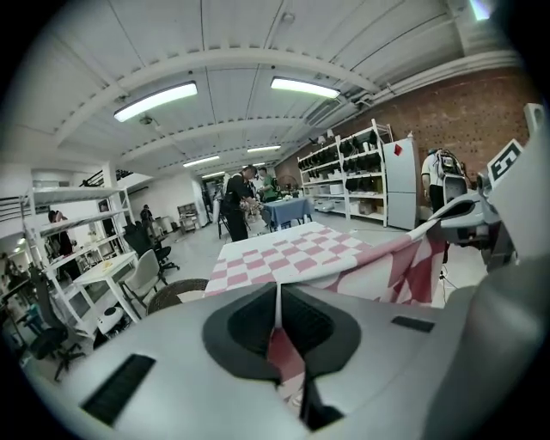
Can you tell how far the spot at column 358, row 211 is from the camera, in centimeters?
259.7 cm
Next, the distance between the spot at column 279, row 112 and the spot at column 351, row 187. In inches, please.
97.2 in
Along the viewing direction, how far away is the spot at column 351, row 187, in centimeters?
260.8 cm
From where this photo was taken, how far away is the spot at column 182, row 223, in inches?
187.4 in
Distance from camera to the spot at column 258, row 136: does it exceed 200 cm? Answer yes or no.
yes
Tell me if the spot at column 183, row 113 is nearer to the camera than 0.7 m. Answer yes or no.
no
